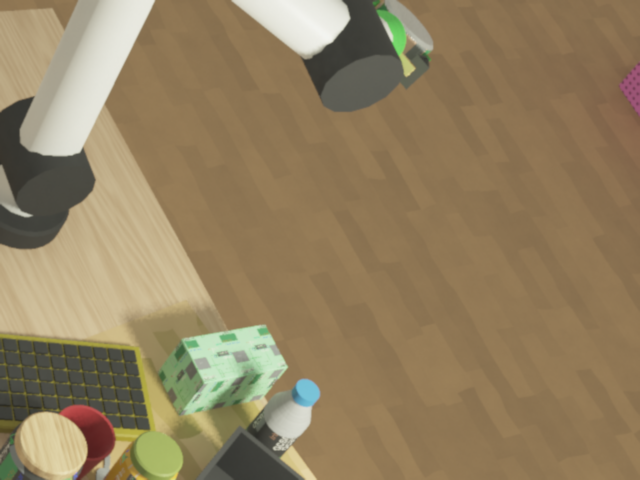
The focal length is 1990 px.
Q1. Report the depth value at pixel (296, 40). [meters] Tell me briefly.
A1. The estimated depth of pixel (296, 40) from the camera is 2.15 m.

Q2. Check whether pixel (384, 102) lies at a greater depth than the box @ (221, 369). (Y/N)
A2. Y

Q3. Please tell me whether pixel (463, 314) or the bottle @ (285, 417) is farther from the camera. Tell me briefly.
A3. Comparing pixel (463, 314) with the bottle @ (285, 417), the object at greater depth is pixel (463, 314).

